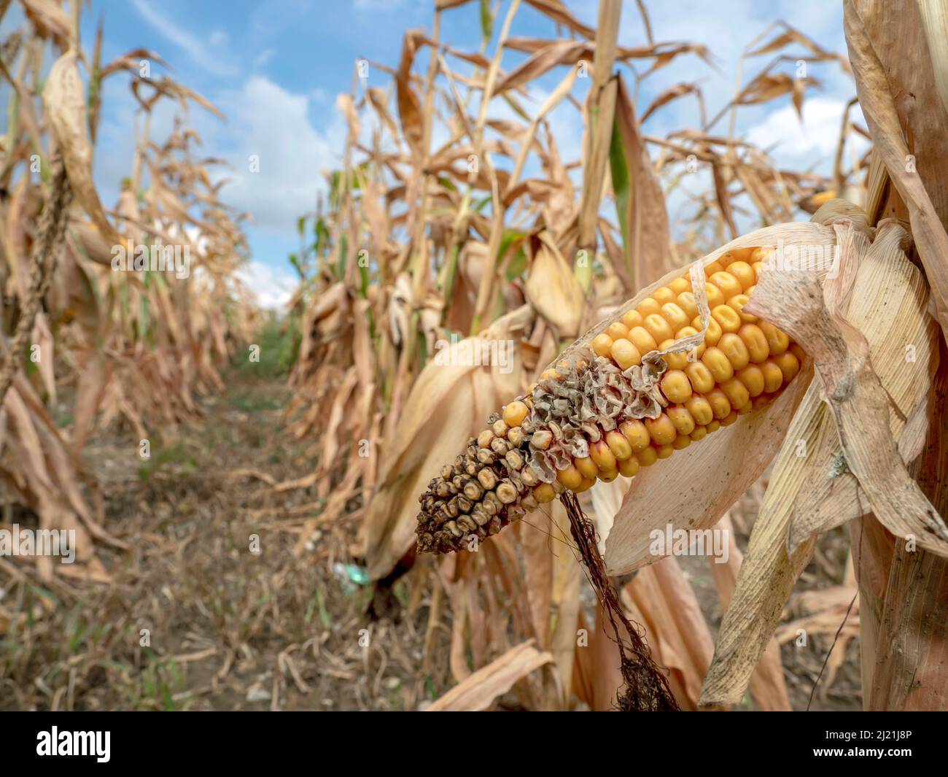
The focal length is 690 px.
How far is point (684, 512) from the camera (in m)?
0.291
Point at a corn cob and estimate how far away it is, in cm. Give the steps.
Pixel: (616, 405)
Opposite edges: (417, 530), (758, 319)
Size in the image = sqrt((758 - 417)**2 + (530 - 319)**2) = 401 px
Actual size ~ 14.5 cm
Distance = focal length * actual size / size in the image = 690 * 14.5 / 401 = 25.0 cm
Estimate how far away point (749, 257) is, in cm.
27.8
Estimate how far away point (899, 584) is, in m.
0.277
